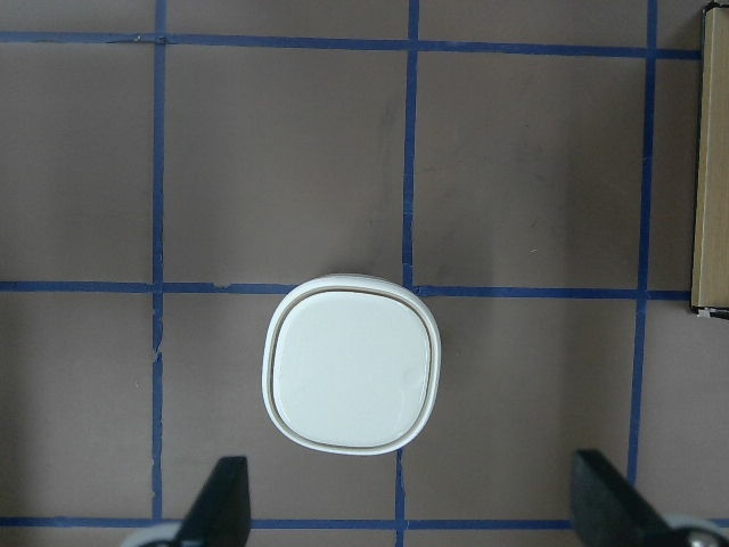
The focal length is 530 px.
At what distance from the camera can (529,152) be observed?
1.713 feet

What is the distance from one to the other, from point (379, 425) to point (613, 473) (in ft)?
0.946

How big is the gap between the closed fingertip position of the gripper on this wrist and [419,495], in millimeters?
420

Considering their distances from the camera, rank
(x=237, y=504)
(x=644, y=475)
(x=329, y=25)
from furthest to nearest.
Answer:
(x=644, y=475), (x=329, y=25), (x=237, y=504)

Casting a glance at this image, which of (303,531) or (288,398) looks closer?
(288,398)

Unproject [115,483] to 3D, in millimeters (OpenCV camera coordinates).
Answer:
(-259, 216, 530)

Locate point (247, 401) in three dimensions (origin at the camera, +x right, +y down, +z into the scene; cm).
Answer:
(-12.4, 13.2, 52.9)

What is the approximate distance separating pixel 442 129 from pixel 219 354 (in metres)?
0.314

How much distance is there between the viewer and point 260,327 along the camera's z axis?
52.4 cm

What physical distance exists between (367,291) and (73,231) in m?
0.311

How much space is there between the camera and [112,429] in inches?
20.69

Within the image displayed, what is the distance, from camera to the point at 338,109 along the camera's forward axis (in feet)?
1.683

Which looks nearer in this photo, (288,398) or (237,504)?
(237,504)

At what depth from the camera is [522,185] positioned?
524 millimetres

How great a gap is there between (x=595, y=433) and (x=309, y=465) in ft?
0.970

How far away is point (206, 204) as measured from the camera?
0.514 m

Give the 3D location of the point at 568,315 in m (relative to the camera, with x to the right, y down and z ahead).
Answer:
(0.200, 0.046, 0.534)

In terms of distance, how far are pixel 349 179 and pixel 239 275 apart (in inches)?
5.65

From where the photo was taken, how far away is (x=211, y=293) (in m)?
0.520

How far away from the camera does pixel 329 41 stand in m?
0.508

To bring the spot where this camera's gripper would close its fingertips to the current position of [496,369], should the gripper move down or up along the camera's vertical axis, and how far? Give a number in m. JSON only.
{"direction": "down", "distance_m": 0.042}

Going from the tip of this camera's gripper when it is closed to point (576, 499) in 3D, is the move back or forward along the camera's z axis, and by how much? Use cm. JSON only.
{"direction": "back", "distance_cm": 1.9}

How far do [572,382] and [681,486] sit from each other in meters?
0.165

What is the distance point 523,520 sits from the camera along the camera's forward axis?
546 mm

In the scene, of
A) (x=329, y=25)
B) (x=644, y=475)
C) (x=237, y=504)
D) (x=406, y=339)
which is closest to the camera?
(x=237, y=504)

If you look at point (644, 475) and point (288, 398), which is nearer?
point (288, 398)

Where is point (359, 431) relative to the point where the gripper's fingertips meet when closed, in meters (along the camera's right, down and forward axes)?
(-0.020, 0.064, 0.244)
